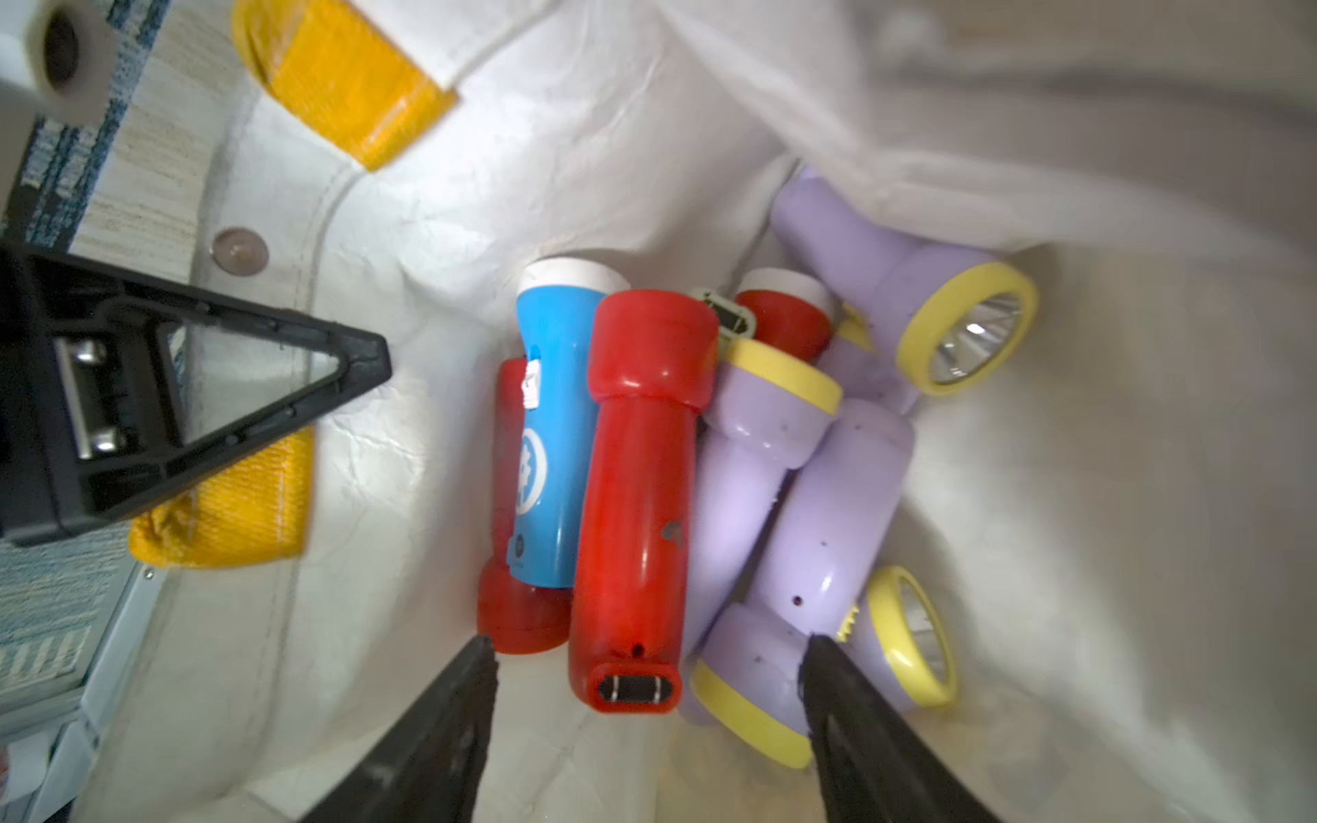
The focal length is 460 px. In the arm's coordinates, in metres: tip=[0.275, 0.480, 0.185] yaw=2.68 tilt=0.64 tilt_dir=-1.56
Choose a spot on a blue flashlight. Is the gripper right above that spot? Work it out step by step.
Blue flashlight: pixel (551, 442)
Going straight down, the gripper lands at: (718, 583)
Gap right in the image ≈ -0.058 m
Gap up in the image ≈ 0.046 m
Image right, in the arm's axes = (cos(yaw), sin(yaw)) = (cos(2.68), sin(2.68)) = (-0.895, 0.445)
Image up, in the arm's axes = (-sin(yaw), cos(yaw)) = (-0.445, -0.895)
Move = gap right × image right + gap up × image up = -0.058 × (-0.895, 0.445) + 0.046 × (-0.445, -0.895) = (0.031, -0.067) m
New position = tip + move = (0.275, 0.480) + (0.031, -0.067) = (0.306, 0.413) m
Distance to move = √(0.031² + (-0.067)²) = 0.074 m
Lined up (within 0.02 m)? 0.074 ≥ 0.02, so no
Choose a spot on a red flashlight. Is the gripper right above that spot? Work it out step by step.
Red flashlight: pixel (633, 500)
Going straight down, the gripper lands at: (718, 583)
Gap right in the image ≈ -0.019 m
Gap up in the image ≈ 0.030 m
Image right, in the arm's axes = (cos(yaw), sin(yaw)) = (cos(2.68), sin(2.68)) = (-0.895, 0.445)
Image up, in the arm's axes = (-sin(yaw), cos(yaw)) = (-0.445, -0.895)
Move = gap right × image right + gap up × image up = -0.019 × (-0.895, 0.445) + 0.030 × (-0.445, -0.895) = (0.004, -0.035) m
New position = tip + move = (0.275, 0.480) + (0.004, -0.035) = (0.279, 0.445) m
Distance to move = √(0.004² + (-0.035)²) = 0.035 m
Lined up (within 0.02 m)? 0.035 ≥ 0.02, so no
